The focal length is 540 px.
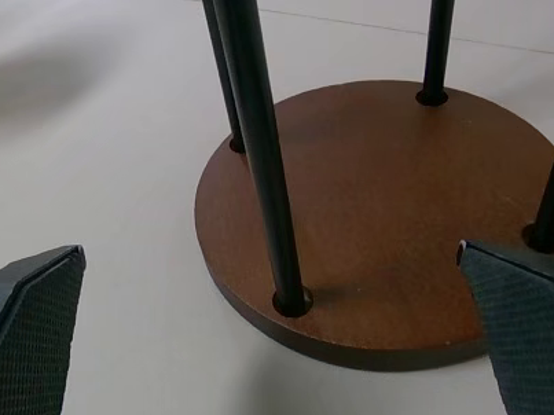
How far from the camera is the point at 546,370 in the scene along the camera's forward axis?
0.265 feet

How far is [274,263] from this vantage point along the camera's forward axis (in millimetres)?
127

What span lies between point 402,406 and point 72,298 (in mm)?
77

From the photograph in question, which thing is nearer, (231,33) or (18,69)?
(231,33)

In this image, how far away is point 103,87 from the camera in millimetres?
238

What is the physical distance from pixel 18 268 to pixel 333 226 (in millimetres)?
95

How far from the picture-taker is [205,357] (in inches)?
5.34

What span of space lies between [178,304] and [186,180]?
0.050 meters

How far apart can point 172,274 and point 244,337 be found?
30 millimetres

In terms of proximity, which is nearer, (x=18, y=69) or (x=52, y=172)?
(x=52, y=172)

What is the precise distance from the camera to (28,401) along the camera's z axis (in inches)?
2.72

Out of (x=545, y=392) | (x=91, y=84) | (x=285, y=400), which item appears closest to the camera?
(x=545, y=392)

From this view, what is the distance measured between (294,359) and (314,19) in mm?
170

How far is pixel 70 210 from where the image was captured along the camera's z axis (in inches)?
7.06

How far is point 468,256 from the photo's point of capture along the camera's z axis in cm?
10.4

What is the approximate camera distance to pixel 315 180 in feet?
0.556

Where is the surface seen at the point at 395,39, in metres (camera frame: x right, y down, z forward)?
(0.049, -0.070, 0.231)

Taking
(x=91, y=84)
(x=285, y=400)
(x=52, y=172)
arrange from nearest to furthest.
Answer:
(x=285, y=400) < (x=52, y=172) < (x=91, y=84)

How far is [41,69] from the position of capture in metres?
0.258

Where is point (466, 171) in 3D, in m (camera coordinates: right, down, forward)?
(0.055, -0.011, 0.167)

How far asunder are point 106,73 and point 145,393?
0.166 metres

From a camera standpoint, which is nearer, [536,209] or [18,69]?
[536,209]

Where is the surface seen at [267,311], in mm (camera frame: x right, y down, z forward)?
(-3, 26, 137)
